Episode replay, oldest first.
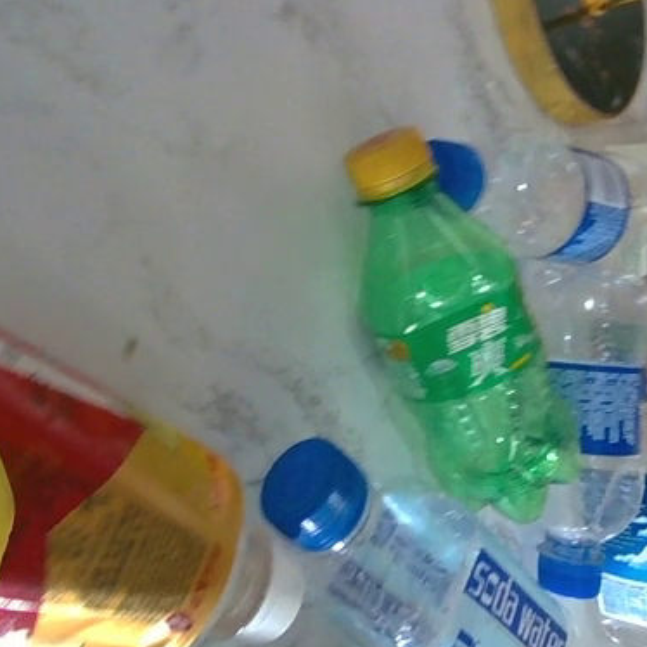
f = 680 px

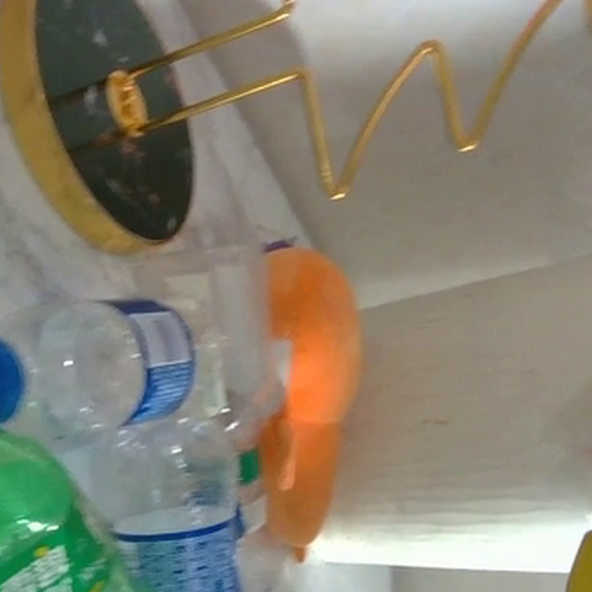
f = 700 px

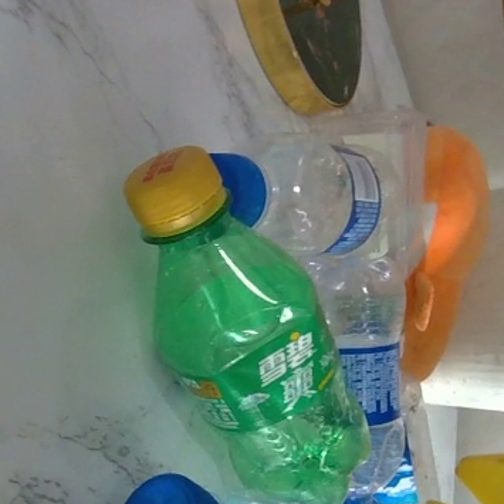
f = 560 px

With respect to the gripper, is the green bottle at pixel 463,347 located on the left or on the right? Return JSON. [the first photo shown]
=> {"value": "right"}
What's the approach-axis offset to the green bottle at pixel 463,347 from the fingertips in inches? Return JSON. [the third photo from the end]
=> {"value_in": 5.0}
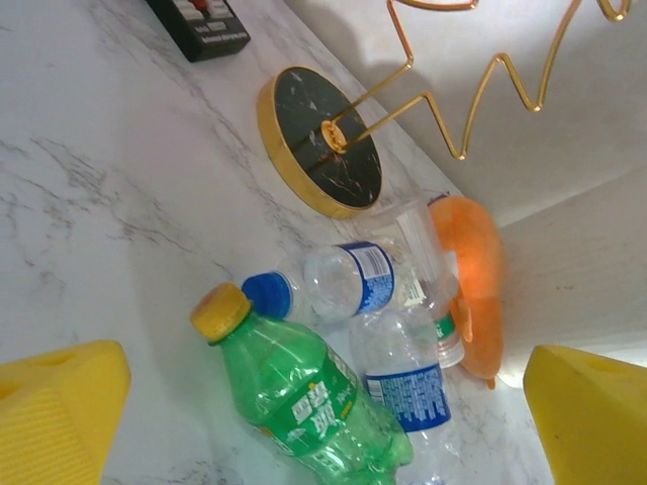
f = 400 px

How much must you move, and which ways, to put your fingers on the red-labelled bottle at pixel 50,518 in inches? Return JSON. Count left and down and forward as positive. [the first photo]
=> {"left_in": 2.3, "down_in": 1.3, "forward_in": 0.8}
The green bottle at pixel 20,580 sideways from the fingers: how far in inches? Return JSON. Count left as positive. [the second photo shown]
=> {"left_in": 2.3}
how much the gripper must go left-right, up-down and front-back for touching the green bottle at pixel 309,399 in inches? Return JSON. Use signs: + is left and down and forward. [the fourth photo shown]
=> {"left_in": 0.4, "down_in": 3.9, "forward_in": 2.7}
